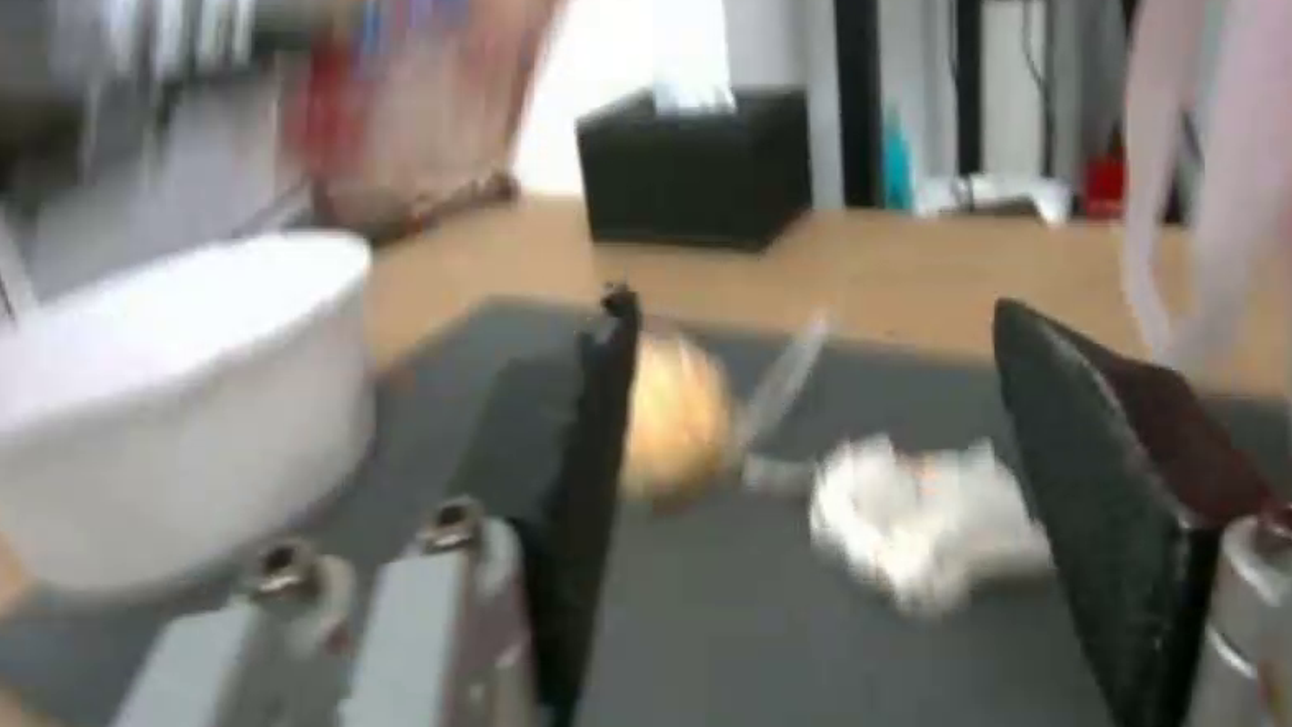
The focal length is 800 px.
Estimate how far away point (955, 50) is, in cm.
137.6
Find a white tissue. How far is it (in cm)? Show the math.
Location: (924, 527)
Opposite edges: (833, 553), (1013, 480)
Apparent size = sqrt((1013 - 833)^2 + (553 - 480)^2) = 194 px
Physical size ≈ 8.7 cm
Distance = focal length * physical size / apparent size = 800 * 8.7 / 194 = 35.9 cm
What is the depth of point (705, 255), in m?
0.76
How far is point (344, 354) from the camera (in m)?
0.48
